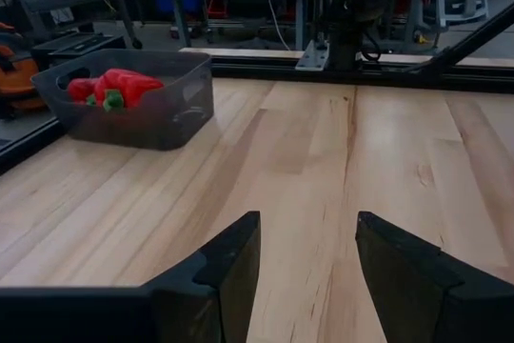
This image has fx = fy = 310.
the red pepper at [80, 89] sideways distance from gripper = Left by 278mm.
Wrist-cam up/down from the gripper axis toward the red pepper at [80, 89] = Up.
